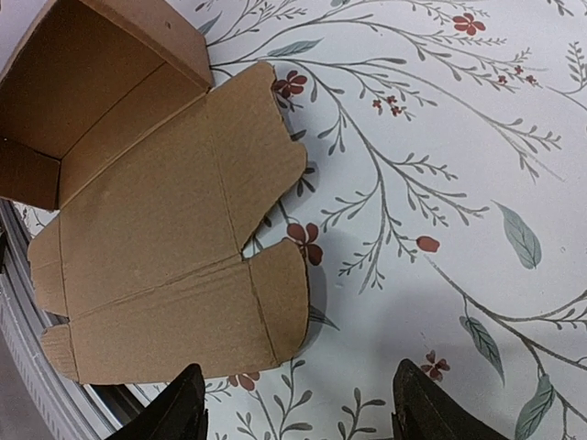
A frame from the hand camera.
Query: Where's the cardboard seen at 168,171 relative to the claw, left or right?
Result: To center on the cardboard seen at 168,171, the arm must translate left.
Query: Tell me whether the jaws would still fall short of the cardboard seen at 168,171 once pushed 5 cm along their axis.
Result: Yep
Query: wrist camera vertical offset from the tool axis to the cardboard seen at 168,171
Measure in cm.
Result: To line the gripper up with the cardboard seen at 168,171 in its own frame, it must move 4.3 cm up.
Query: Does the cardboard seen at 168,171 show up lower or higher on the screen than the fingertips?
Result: The cardboard seen at 168,171 is higher in the picture.
